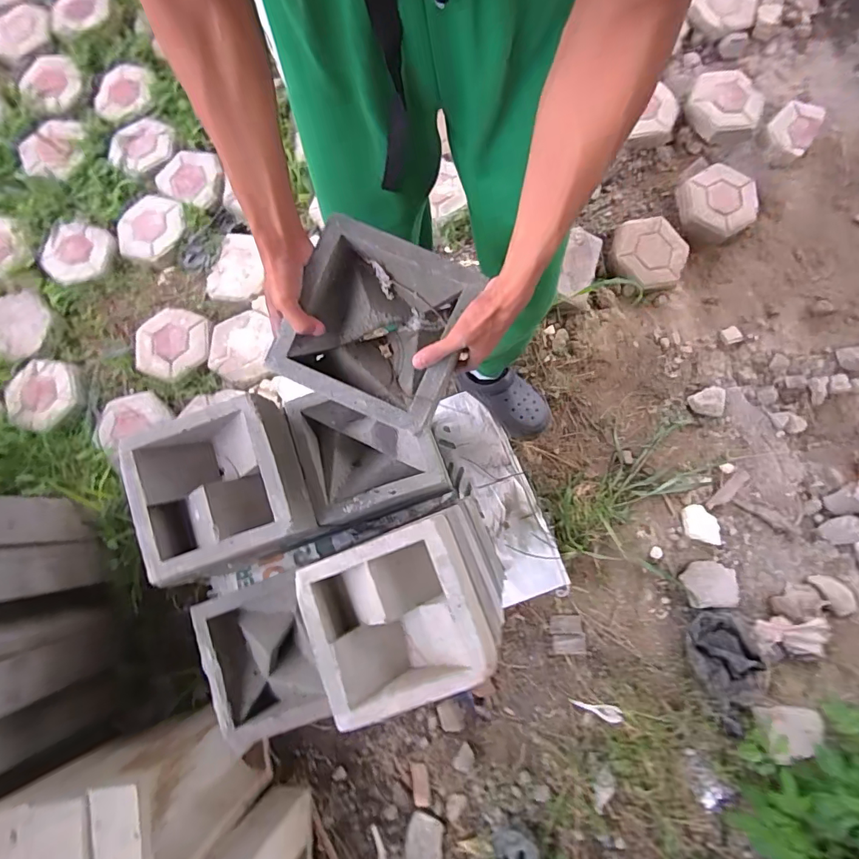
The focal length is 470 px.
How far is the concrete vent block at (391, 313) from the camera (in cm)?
55.2
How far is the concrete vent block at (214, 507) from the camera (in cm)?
65.5
